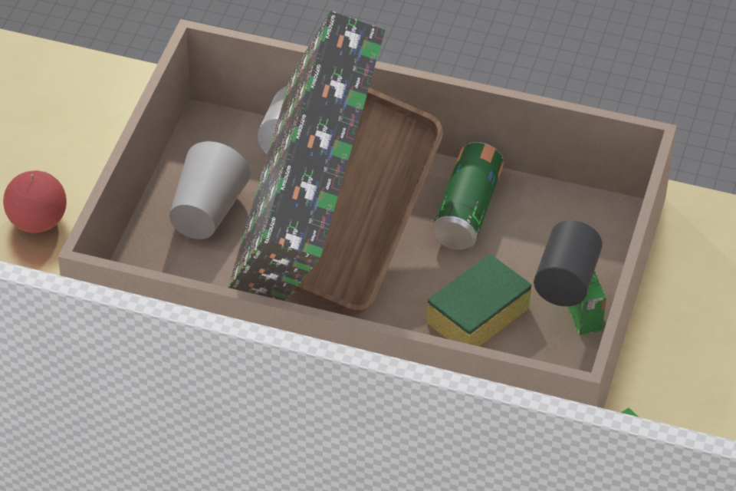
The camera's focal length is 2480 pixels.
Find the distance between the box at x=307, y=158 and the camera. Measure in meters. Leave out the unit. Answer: 2.56
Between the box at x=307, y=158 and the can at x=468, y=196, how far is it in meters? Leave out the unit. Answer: 0.33
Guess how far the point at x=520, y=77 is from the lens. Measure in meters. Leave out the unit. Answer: 4.19
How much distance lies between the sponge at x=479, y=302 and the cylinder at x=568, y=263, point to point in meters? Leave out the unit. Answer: 0.12
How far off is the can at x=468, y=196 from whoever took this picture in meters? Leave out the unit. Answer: 2.84
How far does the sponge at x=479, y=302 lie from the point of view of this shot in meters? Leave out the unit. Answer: 2.74
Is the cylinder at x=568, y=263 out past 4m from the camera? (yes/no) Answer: no
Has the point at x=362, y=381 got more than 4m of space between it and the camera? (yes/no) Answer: no
